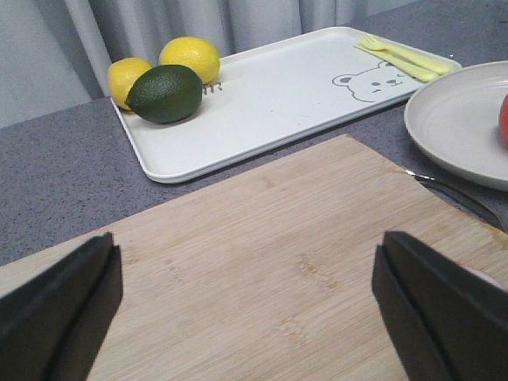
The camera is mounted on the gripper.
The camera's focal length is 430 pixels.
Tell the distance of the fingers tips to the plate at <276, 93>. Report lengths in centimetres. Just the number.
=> 42.2
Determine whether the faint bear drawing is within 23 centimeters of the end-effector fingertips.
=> no
